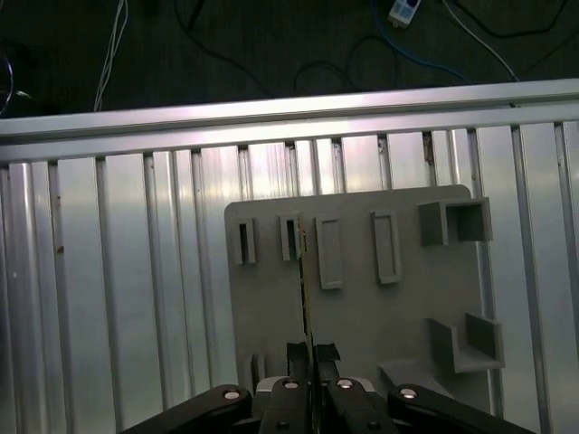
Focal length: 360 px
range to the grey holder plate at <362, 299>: 29.5 centimetres
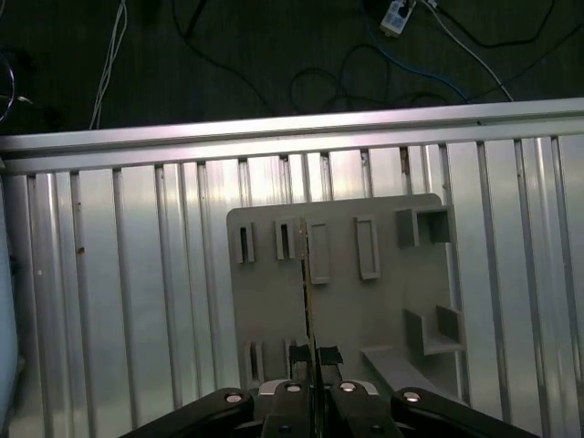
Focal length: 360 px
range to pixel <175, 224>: 34.5 centimetres
